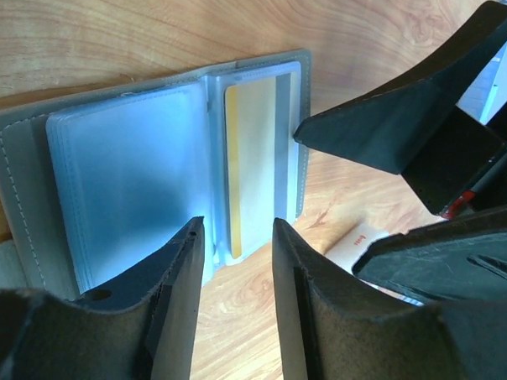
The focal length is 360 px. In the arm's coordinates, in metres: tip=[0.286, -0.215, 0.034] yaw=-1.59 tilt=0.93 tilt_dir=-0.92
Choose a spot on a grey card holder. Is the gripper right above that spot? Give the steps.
Grey card holder: at (25, 162)
Where the gripper would land: (205, 210)
Error right in the image ~ -0.068 m
Error up in the image ~ 0.038 m
Image right, in the arm's axes = (cos(yaw), sin(yaw)) = (cos(-1.59), sin(-1.59)) = (-0.019, -1.000)
Image up, in the arm's axes = (-sin(yaw), cos(yaw)) = (1.000, -0.019)
Move = error right * image right + error up * image up = -0.068 * (-0.019, -1.000) + 0.038 * (1.000, -0.019) = (0.039, 0.067) m
Goal = tip + move = (0.286, -0.215) + (0.039, 0.067) = (0.325, -0.148) m
Distance to move = sqrt(0.039**2 + 0.067**2) = 0.078 m
Lined up (within 0.02 m)? 0.078 >= 0.02, so no
